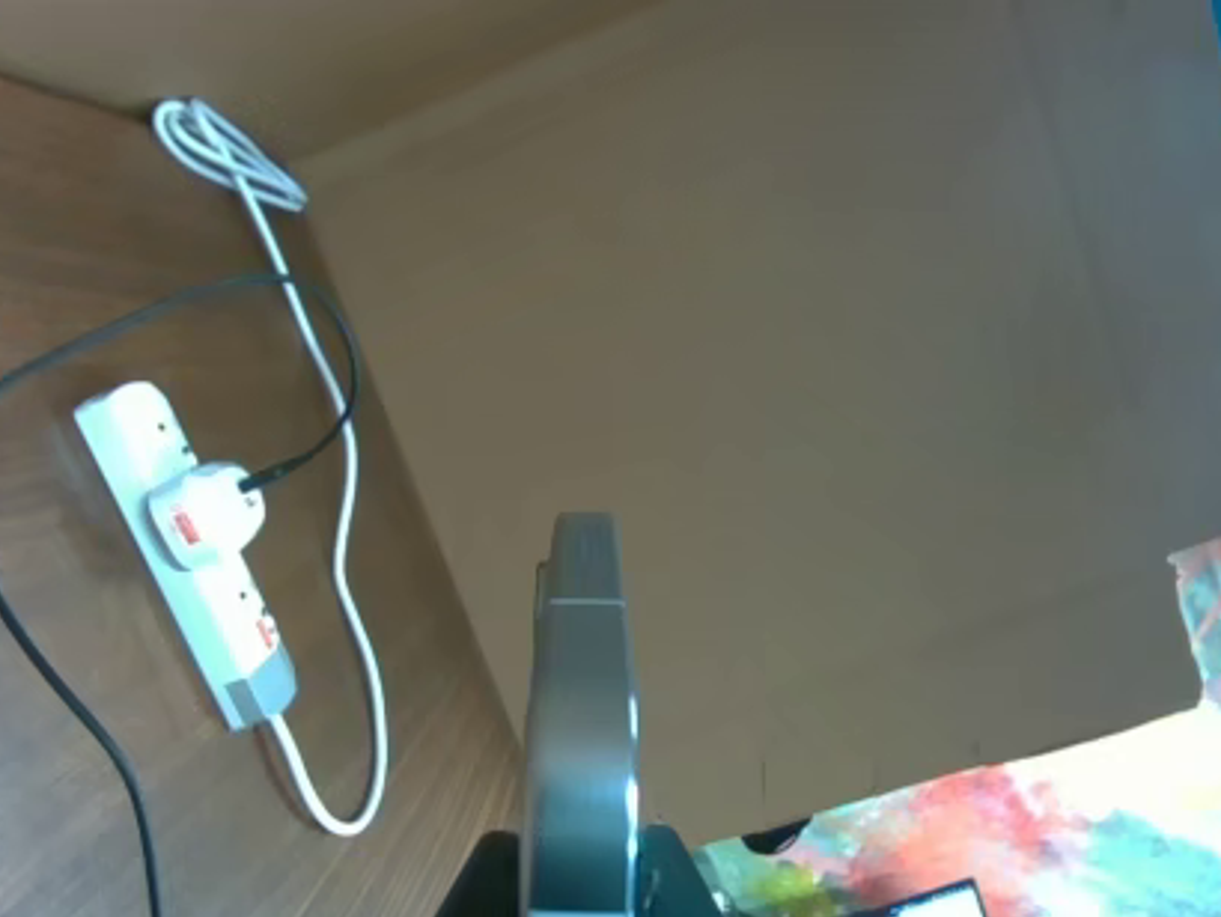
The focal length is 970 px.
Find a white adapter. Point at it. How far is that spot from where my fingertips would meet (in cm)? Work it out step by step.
Where the fingertips would meet: pixel (567, 879), depth ~ 9.5 cm
White adapter: pixel (195, 519), depth ~ 50.2 cm
Ahead = object depth - fingertip depth = 50.2 - 9.5 = 40.7 cm
Right of the fingertips ~ -19.8 cm
Down from the fingertips ~ -4.3 cm
Straight-line distance = sqrt(ahead**2 + right**2 + down**2) = sqrt(40.7**2 + (-19.8)**2 + (-4.3)**2) = 45.5 cm
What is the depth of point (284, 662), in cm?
58.7
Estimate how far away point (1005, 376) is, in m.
0.837
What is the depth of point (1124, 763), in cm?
233.3
